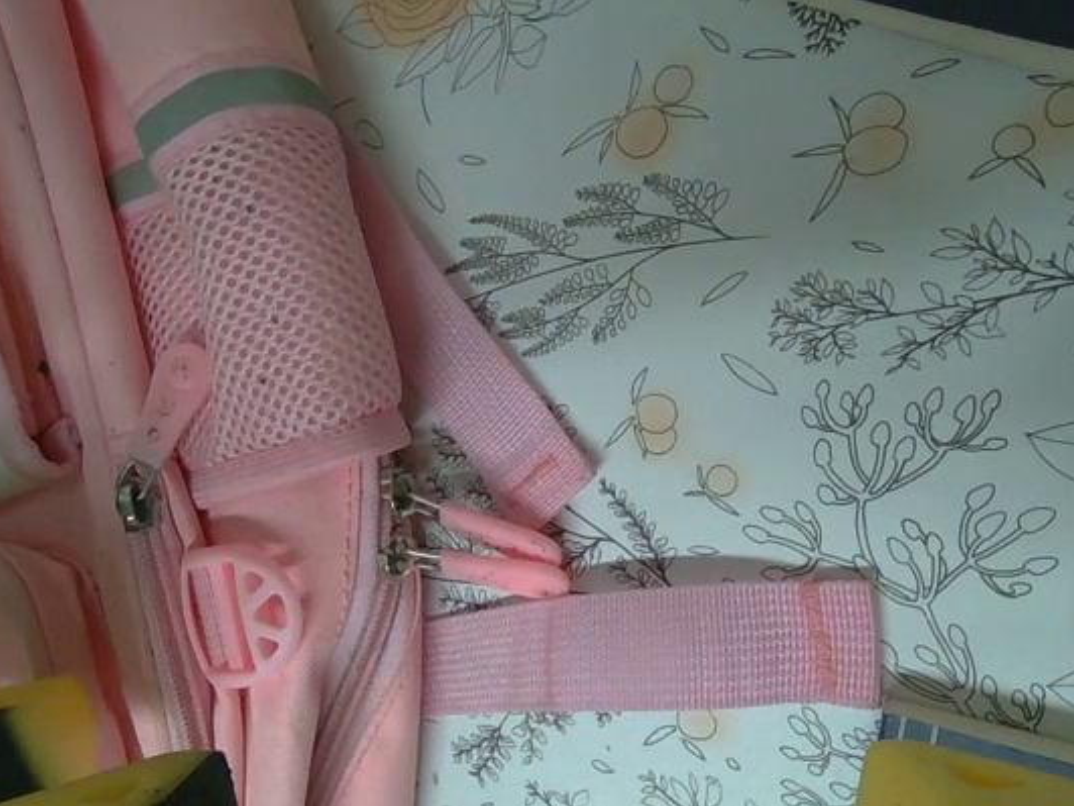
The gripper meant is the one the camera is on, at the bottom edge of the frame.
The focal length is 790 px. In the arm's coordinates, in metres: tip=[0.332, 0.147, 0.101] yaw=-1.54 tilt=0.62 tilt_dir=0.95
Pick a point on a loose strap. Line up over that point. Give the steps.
Loose strap: at (691, 645)
Spot straight below the gripper: (737, 621)
Error right in the image: about -0.010 m
Error up in the image: about -0.007 m
Image right, in the arm's axes = (cos(yaw), sin(yaw)) = (cos(-1.54), sin(-1.54)) = (0.031, -1.000)
Image up, in the arm's axes = (-sin(yaw), cos(yaw)) = (1.000, 0.031)
Move = error right * image right + error up * image up = -0.010 * (0.031, -1.000) + (-0.007) * (1.000, 0.031) = (-0.007, 0.010) m
Goal = tip + move = (0.332, 0.147) + (-0.007, 0.010) = (0.325, 0.157) m
Distance to move = sqrt((-0.007)^2 + 0.010^2) = 0.012 m
Lined up to begin with (within 0.02 m)? 0.012 < 0.02, so yes
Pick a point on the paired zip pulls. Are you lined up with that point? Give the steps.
Paired zip pulls: at (497, 568)
Spot straight below the gripper: (737, 621)
Error right in the image: about -0.055 m
Error up in the image: about 0.009 m
Image right, in the arm's axes = (cos(yaw), sin(yaw)) = (cos(-1.54), sin(-1.54)) = (0.031, -1.000)
Image up, in the arm's axes = (-sin(yaw), cos(yaw)) = (1.000, 0.031)
Move = error right * image right + error up * image up = -0.055 * (0.031, -1.000) + 0.009 * (1.000, 0.031) = (0.007, 0.055) m
Goal = tip + move = (0.332, 0.147) + (0.007, 0.055) = (0.339, 0.202) m
Distance to move = sqrt(0.007^2 + 0.055^2) = 0.055 m
Lined up (within 0.02 m)? 0.055 >= 0.02, so no
